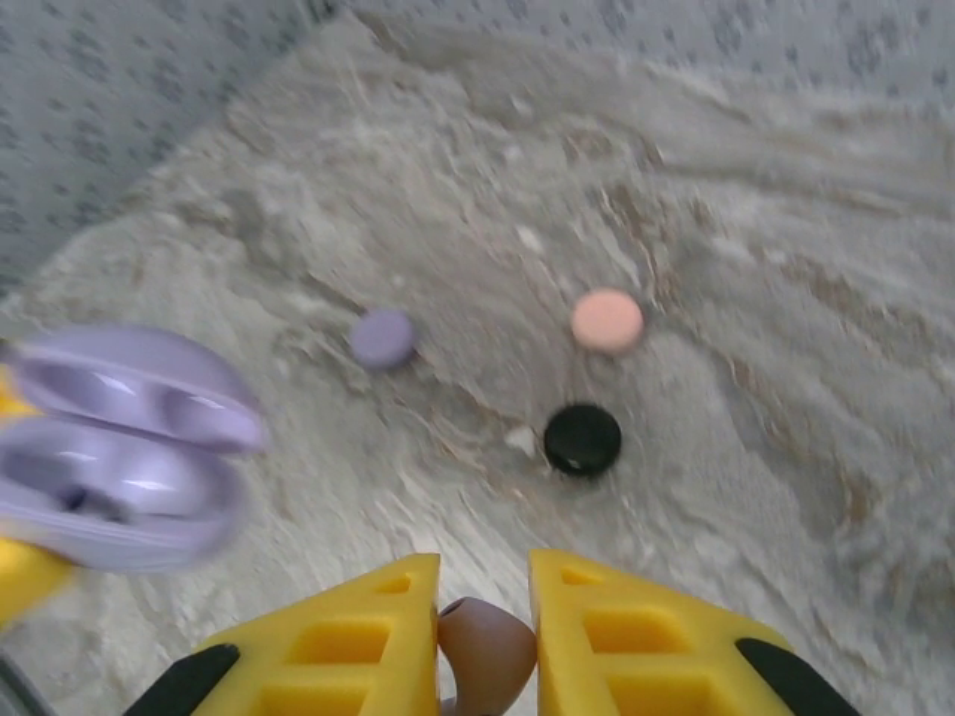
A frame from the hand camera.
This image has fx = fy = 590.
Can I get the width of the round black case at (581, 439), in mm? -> It's about 48 mm across.
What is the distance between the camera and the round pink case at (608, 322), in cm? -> It's roughly 40.5 cm from the lens.
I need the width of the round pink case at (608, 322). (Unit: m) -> The round pink case at (608, 322): about 0.050 m.
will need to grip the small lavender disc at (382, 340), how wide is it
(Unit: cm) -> 5.0 cm, roughly.
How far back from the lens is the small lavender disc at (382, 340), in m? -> Around 0.432 m.
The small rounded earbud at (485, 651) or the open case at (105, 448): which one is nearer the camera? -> Should be the small rounded earbud.
